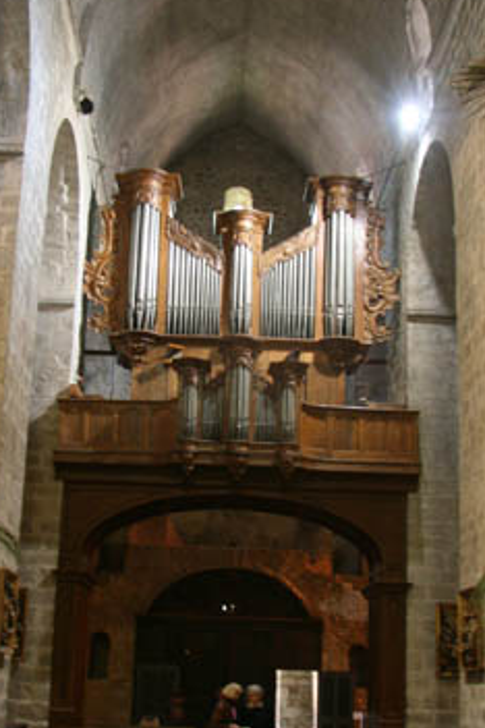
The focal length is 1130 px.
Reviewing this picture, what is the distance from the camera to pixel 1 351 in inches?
479

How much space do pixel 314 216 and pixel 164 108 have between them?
5.37 metres

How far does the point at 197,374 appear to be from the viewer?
15961mm

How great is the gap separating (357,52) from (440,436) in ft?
22.1

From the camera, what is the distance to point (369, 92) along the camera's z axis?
62.8 ft

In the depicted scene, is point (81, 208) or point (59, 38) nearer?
point (59, 38)

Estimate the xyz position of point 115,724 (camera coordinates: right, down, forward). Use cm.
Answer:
(-224, 635, 1963)

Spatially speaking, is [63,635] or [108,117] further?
[108,117]

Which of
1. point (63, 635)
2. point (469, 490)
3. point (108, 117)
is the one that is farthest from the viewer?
point (108, 117)

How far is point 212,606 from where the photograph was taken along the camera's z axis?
70.3 ft

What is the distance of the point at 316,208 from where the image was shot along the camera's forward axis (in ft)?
58.5

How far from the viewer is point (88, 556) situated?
1605 cm

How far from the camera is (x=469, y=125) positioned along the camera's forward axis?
13.4 metres

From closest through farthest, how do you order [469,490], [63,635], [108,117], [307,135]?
[469,490] → [63,635] → [108,117] → [307,135]

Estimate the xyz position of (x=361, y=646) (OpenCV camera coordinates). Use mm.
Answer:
(2176, 5148, 20494)

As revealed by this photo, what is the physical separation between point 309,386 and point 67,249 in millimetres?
4170

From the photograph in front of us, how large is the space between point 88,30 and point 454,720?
10.9m

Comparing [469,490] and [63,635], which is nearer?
[469,490]

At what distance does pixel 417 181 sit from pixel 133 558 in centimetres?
883

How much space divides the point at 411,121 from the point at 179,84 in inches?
236

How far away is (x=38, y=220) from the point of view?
13.9 meters

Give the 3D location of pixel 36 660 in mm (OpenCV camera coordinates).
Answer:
(-2831, 4068, 15322)

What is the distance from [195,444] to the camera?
50.9 feet
